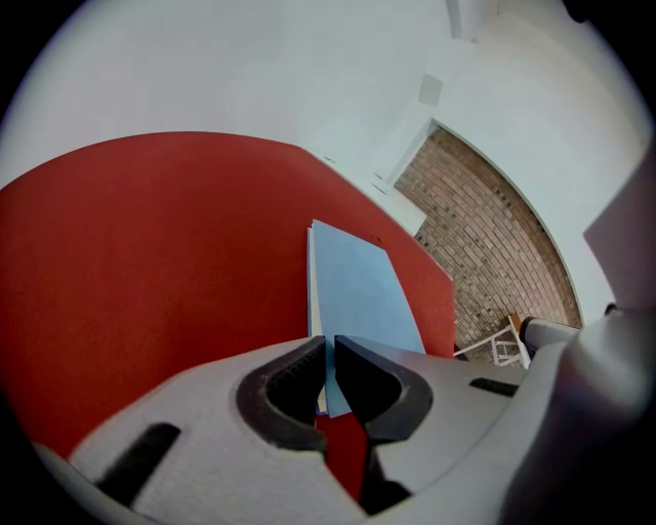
Input: Is the blue cover located at (x=358, y=291) nearer to the point the photo was taken from than the spot at (x=349, y=338)? Format: JSON
Output: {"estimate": false}
Input: Identify the one closer to the camera: the spot at (x=418, y=226) or the spot at (x=387, y=284). Format: JSON
Output: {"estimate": "spot at (x=387, y=284)"}
Input: Is the spot at (x=385, y=277) in front of the spot at (x=455, y=263), as seen from the camera? Format: JSON
Output: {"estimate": true}
Input: Can you tell how far the spot at (x=457, y=250) is from the camera in m? Format: JSON
Output: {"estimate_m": 1.169}
Input: Find the depth of the spot at (x=427, y=197). [m] Format: JSON
Output: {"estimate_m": 1.197}
